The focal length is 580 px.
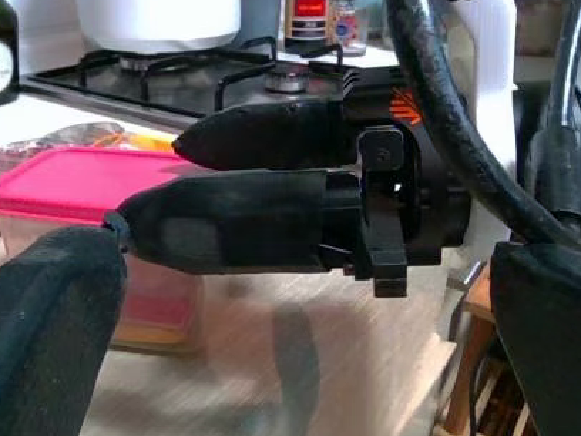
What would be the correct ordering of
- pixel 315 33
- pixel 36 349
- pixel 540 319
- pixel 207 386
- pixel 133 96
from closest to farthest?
1. pixel 36 349
2. pixel 540 319
3. pixel 207 386
4. pixel 133 96
5. pixel 315 33

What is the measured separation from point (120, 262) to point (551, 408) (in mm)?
69

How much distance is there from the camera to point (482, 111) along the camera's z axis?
0.14m

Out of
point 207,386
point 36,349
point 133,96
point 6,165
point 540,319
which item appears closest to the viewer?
point 36,349

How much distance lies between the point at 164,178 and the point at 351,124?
8.5 centimetres

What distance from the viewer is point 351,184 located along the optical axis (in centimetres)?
15.0

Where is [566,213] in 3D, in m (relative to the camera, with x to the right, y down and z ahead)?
(0.056, -0.001, 0.119)

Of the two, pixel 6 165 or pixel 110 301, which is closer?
pixel 110 301

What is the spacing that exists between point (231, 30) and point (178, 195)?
21.05 inches

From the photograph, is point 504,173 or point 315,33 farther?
point 315,33

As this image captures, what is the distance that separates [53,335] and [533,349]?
0.07 m

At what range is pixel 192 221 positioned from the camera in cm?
15.2

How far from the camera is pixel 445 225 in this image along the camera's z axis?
16.1cm

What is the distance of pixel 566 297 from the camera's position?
0.260 feet

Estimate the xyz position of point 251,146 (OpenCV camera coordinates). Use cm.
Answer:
(-1.5, -2.7, 22.1)

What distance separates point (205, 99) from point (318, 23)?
1.130 ft

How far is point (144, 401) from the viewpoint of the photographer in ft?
0.69

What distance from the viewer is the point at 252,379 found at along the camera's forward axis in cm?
22.5

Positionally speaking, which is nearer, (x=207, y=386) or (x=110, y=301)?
(x=110, y=301)

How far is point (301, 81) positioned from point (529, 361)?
1.726 ft

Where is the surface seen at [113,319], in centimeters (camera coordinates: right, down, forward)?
(-2.9, 1.7, 9.4)

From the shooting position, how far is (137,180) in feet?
0.75

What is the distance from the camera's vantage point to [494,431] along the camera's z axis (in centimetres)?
73.7
